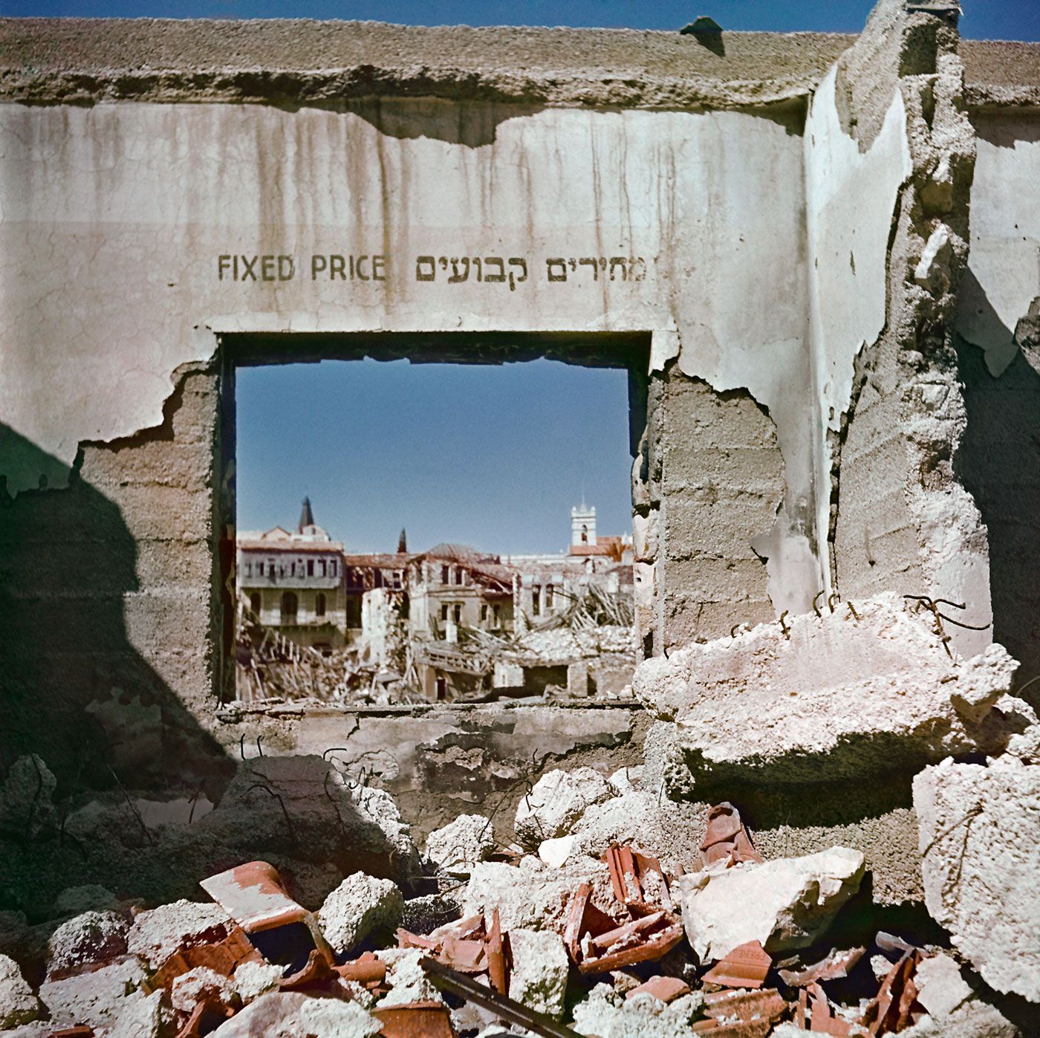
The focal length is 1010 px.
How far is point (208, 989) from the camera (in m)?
3.275
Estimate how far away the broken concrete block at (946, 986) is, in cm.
315.0
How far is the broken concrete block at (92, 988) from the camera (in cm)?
326.8
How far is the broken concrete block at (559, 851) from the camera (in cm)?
449.6
